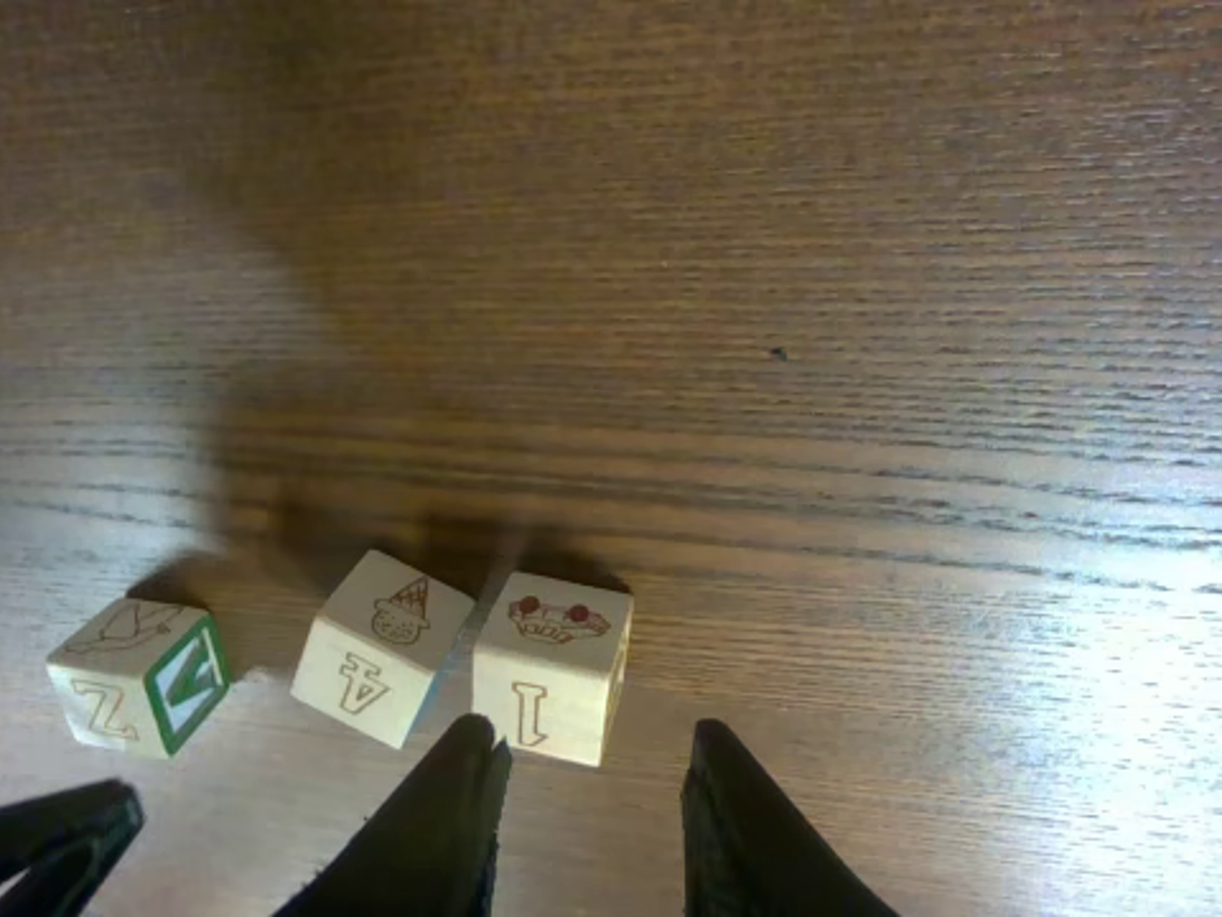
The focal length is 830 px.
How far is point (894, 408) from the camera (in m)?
0.17
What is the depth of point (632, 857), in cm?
24.1
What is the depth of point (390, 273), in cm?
17.7
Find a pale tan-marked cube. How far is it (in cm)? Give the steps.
Location: (385, 625)
Opposite edges: (341, 718), (415, 570)
Size in the image = sqrt((415 - 341)^2 + (718 - 570)^2) = 165 px
Real size ≈ 3.9 cm
Distance from the camera = focal length * real size / size in the image = 830 * 3.9 / 165 = 19.6 cm
